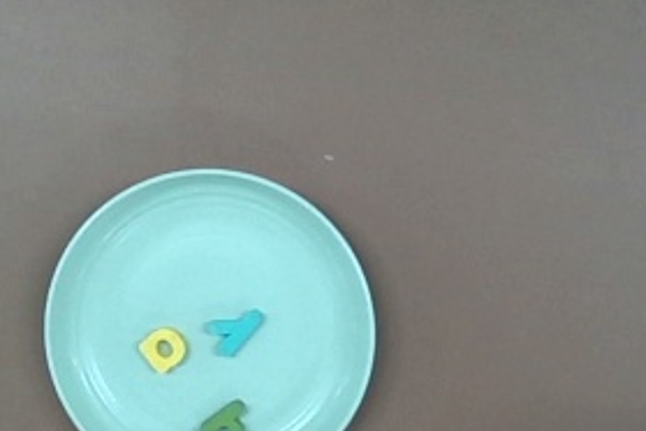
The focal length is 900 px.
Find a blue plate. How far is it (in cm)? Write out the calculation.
Position in the image: (193, 251)
Opposite edges: (45, 332), (373, 332)
Size in the image = 373 - 45 = 328 px
Physical size ≈ 19.8 cm
Depth = focal length * physical size / size in the image = 900 * 19.8 / 328 = 54.3 cm
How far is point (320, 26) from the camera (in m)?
0.53
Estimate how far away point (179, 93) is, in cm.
54.0
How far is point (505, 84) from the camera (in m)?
0.53
